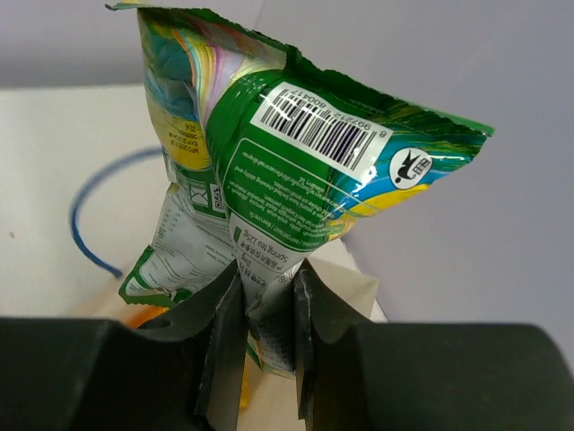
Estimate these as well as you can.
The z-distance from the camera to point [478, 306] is 493 millimeters.
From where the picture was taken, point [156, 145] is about 610 millimeters away.
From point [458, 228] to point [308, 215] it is 458 millimeters.
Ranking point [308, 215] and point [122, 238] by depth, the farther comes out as point [122, 238].
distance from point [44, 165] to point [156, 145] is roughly 170 millimeters
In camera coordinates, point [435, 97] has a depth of 473 millimeters.
